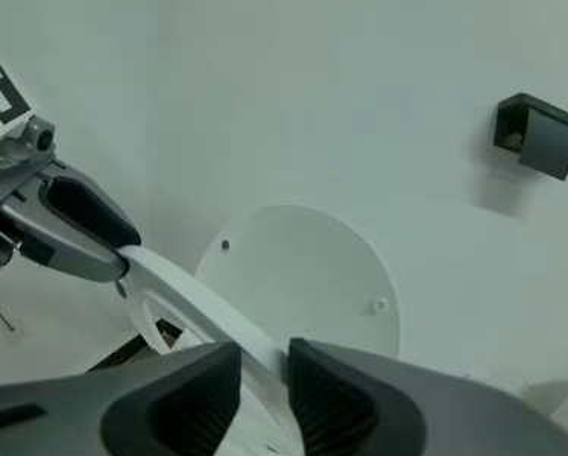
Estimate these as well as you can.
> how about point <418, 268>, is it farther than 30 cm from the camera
yes
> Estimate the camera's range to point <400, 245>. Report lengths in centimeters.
about 55.3 cm
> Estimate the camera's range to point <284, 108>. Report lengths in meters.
about 0.563 m
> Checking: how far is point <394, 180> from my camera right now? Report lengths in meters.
about 0.520 m
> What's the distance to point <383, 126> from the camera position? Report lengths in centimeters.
about 49.6 cm
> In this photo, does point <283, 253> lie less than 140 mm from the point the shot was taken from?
no
